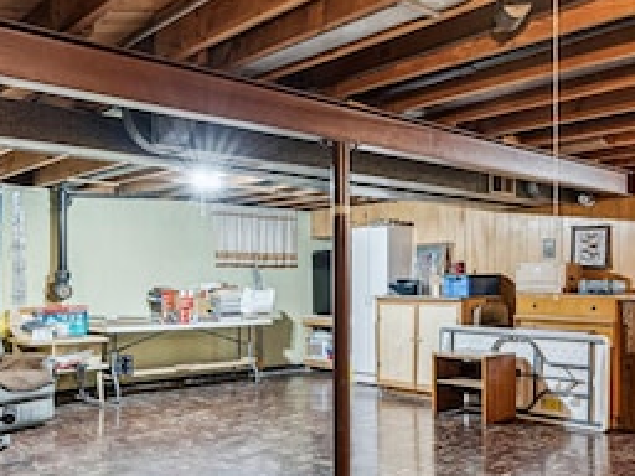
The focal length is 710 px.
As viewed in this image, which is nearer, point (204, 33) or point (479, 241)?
point (204, 33)

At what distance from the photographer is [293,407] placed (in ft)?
23.1

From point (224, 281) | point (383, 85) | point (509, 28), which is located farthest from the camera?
point (224, 281)

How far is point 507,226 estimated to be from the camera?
7.62 m

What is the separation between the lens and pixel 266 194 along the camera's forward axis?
27.7ft

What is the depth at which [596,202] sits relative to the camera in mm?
6724

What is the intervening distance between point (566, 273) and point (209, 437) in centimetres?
350

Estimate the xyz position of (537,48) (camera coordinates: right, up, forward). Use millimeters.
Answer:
(1127, 963, 3539)

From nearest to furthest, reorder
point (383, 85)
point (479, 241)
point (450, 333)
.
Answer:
1. point (383, 85)
2. point (450, 333)
3. point (479, 241)

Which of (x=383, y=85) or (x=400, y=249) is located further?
(x=400, y=249)

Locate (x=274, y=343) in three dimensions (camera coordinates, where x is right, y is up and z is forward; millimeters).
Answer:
(-496, -1406, 9635)

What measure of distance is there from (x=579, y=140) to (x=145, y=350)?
5570mm

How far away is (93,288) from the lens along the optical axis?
27.8 feet

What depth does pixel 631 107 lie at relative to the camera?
4053 millimetres

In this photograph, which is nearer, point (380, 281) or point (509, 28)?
point (509, 28)

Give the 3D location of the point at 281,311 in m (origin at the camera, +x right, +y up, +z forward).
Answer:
(-0.40, -0.99, 9.73)

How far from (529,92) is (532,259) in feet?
11.4

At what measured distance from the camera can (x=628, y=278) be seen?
629cm

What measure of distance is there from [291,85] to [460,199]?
3090 millimetres

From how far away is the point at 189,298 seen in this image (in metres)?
8.47

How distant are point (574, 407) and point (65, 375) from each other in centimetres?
536

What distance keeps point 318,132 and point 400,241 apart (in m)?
4.92

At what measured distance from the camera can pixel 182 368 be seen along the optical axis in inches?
334
